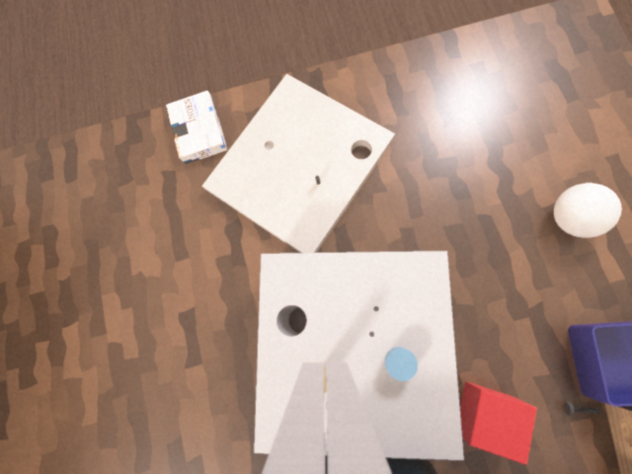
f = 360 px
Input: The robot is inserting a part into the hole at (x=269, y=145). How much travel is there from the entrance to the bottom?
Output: 6 millimetres
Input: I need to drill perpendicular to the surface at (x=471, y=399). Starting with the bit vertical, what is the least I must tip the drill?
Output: 90°
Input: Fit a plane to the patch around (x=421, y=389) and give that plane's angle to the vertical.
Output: 90°
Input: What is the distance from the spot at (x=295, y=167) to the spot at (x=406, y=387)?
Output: 267 millimetres
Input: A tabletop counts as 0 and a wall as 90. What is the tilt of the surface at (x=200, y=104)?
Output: 0°
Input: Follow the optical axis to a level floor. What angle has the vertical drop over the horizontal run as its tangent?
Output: 76°
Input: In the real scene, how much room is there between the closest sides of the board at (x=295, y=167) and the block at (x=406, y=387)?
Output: 4 millimetres
